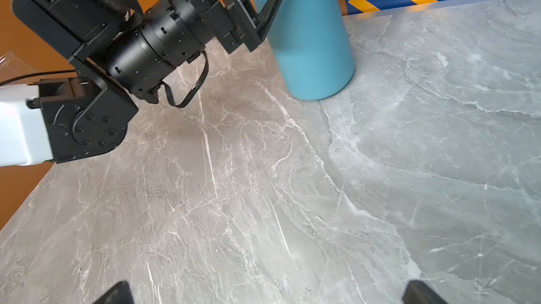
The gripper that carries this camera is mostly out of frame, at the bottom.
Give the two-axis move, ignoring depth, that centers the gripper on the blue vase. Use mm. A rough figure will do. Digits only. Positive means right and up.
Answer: [48, 45]
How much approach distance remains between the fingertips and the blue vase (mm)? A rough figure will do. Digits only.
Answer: 256
